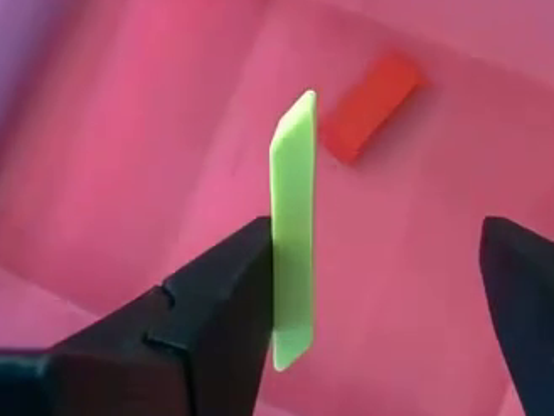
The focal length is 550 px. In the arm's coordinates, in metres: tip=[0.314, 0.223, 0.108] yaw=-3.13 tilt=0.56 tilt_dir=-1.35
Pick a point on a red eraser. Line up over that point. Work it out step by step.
Red eraser: at (367, 108)
Spot straight below the gripper: (404, 251)
Error right in the image ≈ -0.013 m
Error up in the image ≈ 0.059 m
Image right, in the arm's axes = (cos(yaw), sin(yaw)) = (cos(-3.13), sin(-3.13)) = (-1.000, -0.012)
Image up, in the arm's axes = (-sin(yaw), cos(yaw)) = (0.012, -1.000)
Move = error right × image right + error up × image up = -0.013 × (-1.000, -0.012) + 0.059 × (0.012, -1.000) = (0.014, -0.059) m
Goal = tip + move = (0.314, 0.223) + (0.014, -0.059) = (0.328, 0.164) m
Length of the move = √(0.014² + (-0.059)²) = 0.061 m
Lined up already (within 0.02 m)? 0.061 ≥ 0.02, so no
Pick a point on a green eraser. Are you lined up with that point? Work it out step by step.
Green eraser: at (292, 229)
Spot straight below the gripper: (404, 251)
Error right in the image ≈ -0.017 m
Error up in the image ≈ 0.002 m
Image right, in the arm's axes = (cos(yaw), sin(yaw)) = (cos(-3.13), sin(-3.13)) = (-1.000, -0.012)
Image up, in the arm's axes = (-sin(yaw), cos(yaw)) = (0.012, -1.000)
Move = error right × image right + error up × image up = -0.017 × (-1.000, -0.012) + 0.002 × (0.012, -1.000) = (0.017, -0.002) m
Goal = tip + move = (0.314, 0.223) + (0.017, -0.002) = (0.331, 0.221) m
Length of the move = √(0.017² + (-0.002)²) = 0.017 m
Lined up (within 0.02 m)? 0.017 < 0.02, so yes
